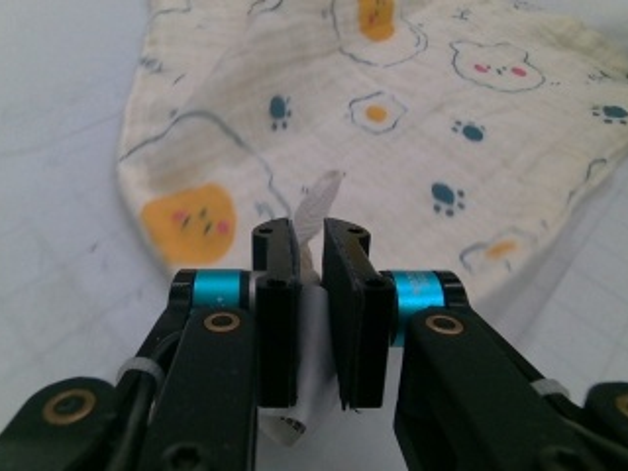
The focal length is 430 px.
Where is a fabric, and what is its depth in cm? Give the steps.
Location: (468, 108)
Edge pixels: (127, 116), (617, 163)
Size in pixels = sqrt((617 - 127)^2 + (163 - 116)^2) = 492 px
Actual size ≈ 23.1 cm
Distance from the camera = focal length * actual size / size in pixels = 430 * 23.1 / 492 = 20.2 cm
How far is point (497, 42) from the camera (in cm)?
26.7
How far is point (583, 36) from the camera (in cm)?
28.1
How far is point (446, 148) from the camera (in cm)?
19.7
